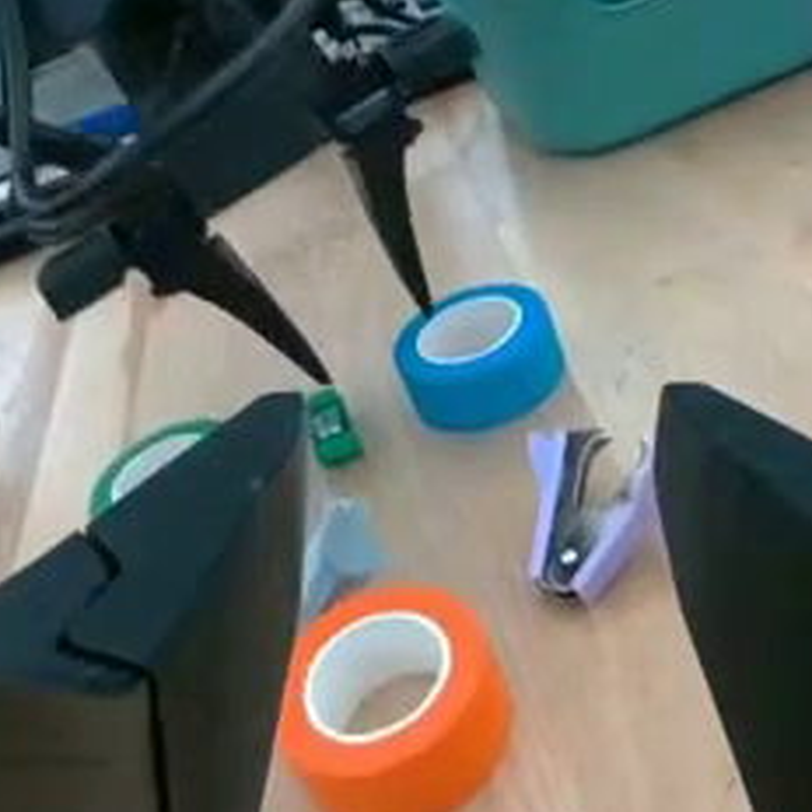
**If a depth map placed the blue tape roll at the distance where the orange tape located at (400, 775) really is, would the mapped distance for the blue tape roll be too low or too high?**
too low

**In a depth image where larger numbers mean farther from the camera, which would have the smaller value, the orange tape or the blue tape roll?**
the orange tape

